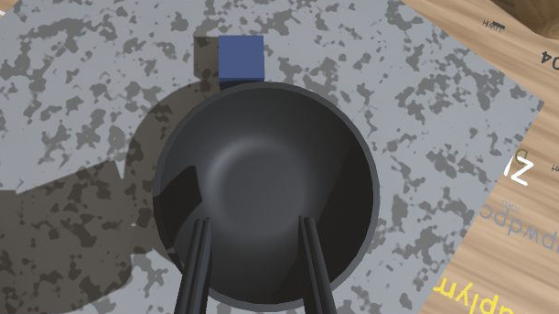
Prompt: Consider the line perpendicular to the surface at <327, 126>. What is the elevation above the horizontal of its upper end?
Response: 29 deg

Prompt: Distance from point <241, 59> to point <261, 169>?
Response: 0.055m

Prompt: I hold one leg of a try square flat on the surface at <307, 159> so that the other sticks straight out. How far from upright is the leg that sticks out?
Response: 30 deg

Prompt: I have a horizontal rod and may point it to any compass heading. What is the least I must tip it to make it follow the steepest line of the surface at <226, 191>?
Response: 0 deg

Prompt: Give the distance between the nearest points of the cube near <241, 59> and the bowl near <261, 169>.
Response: 0.007m

